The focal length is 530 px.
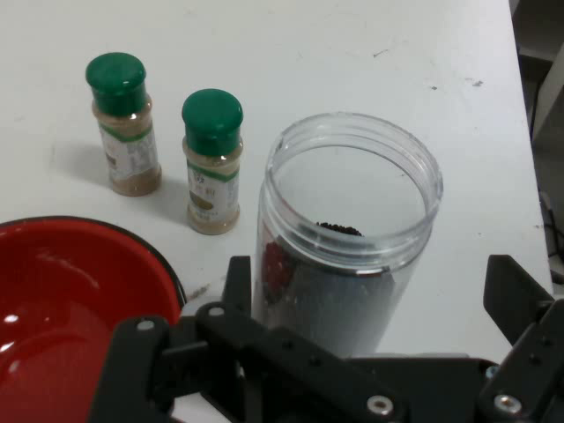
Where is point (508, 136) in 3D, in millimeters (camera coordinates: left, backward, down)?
(-202, -479, -67)

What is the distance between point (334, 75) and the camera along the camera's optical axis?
0.518 meters

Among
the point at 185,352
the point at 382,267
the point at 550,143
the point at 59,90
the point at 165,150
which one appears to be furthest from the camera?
the point at 550,143

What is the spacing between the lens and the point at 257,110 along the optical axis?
475 mm

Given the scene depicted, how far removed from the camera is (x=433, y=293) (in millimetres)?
367

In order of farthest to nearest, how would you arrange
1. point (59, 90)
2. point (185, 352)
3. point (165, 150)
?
point (59, 90)
point (165, 150)
point (185, 352)

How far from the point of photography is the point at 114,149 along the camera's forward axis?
36.5 centimetres

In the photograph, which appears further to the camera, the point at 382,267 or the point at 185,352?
the point at 382,267

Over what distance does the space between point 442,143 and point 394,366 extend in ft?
1.251

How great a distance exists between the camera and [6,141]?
0.427 m

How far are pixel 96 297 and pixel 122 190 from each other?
0.327 feet

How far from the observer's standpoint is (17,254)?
0.304 metres

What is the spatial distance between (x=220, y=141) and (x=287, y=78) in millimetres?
216

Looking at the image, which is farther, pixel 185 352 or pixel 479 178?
pixel 479 178

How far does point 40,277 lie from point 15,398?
68mm

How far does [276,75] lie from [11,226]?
29.0cm

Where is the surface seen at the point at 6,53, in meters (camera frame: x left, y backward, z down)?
(0.256, -0.498, -0.146)

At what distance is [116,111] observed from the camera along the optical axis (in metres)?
0.339

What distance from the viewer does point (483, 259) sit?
1.276 ft

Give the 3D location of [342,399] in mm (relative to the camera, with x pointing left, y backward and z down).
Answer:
(-10, -94, 33)

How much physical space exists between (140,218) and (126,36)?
23.3 cm

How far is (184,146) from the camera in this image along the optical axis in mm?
332

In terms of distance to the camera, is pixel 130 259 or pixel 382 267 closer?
pixel 382 267
